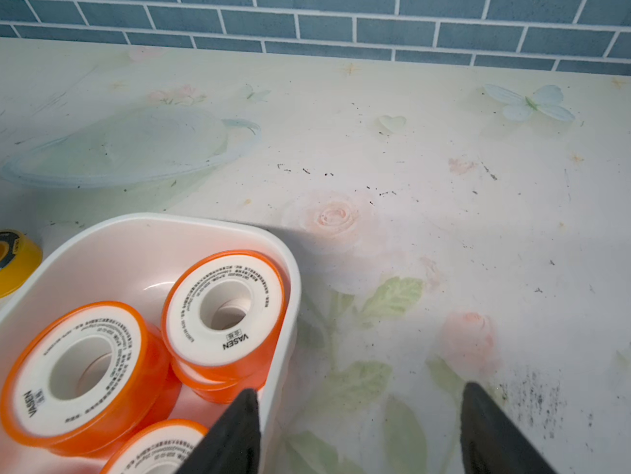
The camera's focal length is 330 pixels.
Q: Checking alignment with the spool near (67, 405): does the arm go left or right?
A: left
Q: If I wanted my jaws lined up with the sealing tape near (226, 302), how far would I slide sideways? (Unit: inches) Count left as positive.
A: +3.4
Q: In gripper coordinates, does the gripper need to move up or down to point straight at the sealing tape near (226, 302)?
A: down
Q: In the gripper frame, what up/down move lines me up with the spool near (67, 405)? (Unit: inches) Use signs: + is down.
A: +2.7
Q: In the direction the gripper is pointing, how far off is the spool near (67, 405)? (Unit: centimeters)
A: 4.4
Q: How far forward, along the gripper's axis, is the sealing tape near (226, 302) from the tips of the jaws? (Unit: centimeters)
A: 10.7
